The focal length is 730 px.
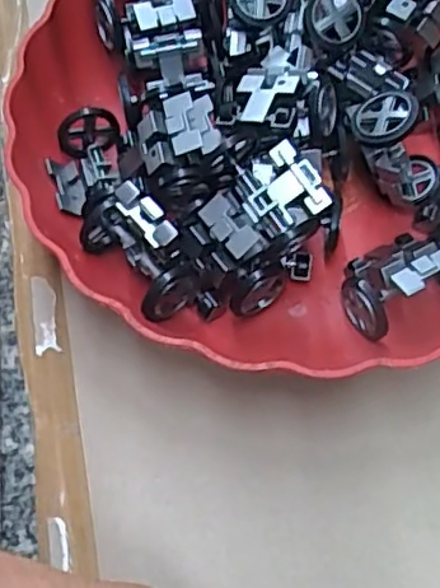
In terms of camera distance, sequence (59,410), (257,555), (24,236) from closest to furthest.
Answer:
(257,555)
(59,410)
(24,236)

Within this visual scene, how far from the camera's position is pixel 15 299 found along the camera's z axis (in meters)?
0.328

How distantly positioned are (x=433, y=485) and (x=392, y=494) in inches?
0.64

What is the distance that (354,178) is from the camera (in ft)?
1.115

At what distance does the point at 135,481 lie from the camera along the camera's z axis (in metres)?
0.285

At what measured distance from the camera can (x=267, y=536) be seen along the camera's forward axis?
27.4 cm

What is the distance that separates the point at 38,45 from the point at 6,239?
0.289ft

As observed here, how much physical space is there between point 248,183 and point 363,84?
7.8cm

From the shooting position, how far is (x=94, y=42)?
35.7 centimetres

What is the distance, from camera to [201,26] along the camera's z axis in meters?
0.348

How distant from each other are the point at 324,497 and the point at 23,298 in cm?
15.7

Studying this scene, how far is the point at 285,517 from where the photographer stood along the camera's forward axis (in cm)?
27.7

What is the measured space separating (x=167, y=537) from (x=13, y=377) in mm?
98

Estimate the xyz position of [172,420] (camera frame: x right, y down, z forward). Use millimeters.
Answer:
(-20, 52, 296)

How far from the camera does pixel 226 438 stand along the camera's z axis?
0.293 metres

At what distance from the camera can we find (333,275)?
0.325m

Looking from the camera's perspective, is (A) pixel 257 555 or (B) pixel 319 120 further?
(B) pixel 319 120

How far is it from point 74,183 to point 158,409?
0.108 meters

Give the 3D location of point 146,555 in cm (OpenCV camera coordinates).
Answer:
(-2.8, 9.9, 27.2)

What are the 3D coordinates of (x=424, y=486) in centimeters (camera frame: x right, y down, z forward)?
(7.9, 7.5, 27.8)

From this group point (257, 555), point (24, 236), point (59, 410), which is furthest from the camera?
point (24, 236)

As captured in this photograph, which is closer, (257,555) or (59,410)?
(257,555)
